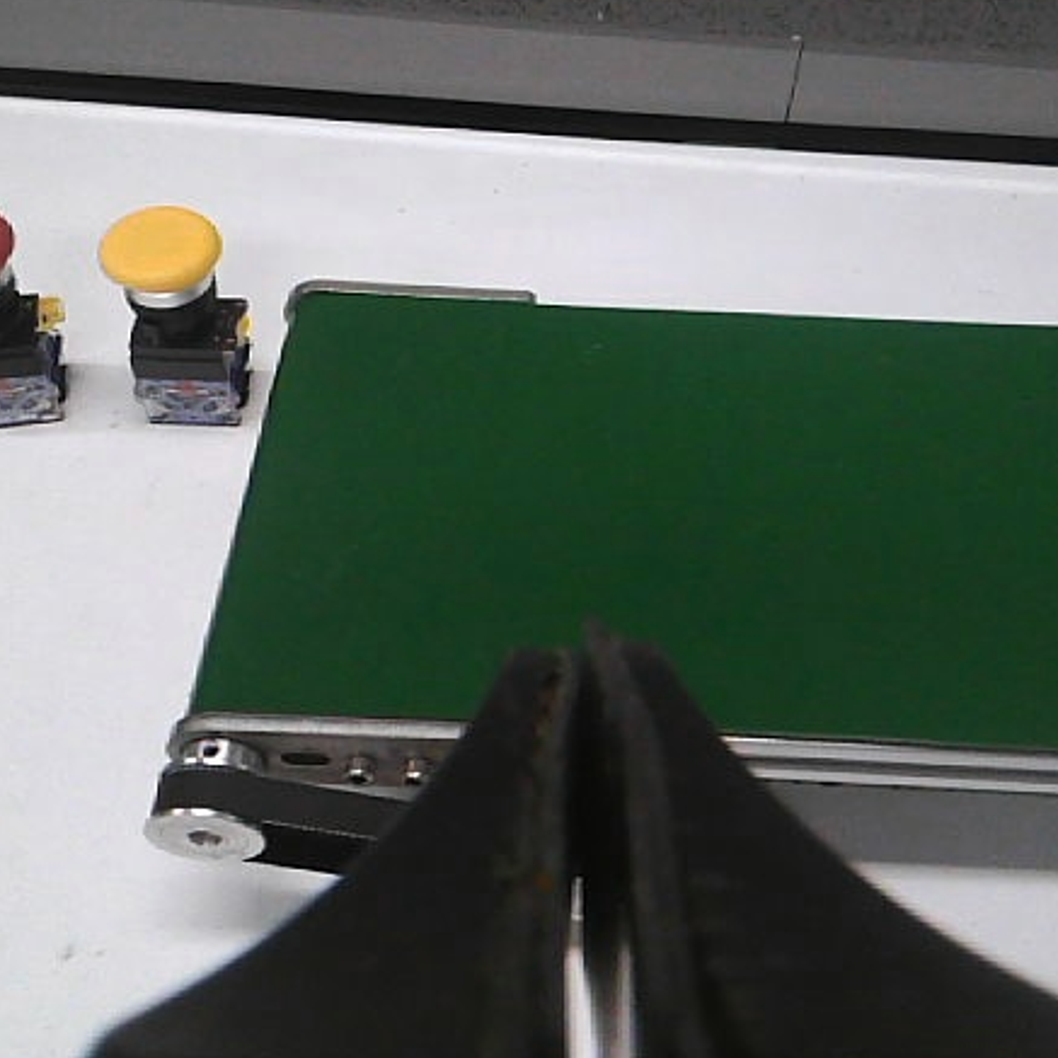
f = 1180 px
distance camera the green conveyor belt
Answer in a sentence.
The distance between the lens and the green conveyor belt is 33 cm.
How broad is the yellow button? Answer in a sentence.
The true width of the yellow button is 4 cm.
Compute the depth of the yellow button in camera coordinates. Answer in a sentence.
Along the camera's viewing axis, the yellow button is 38 cm out.
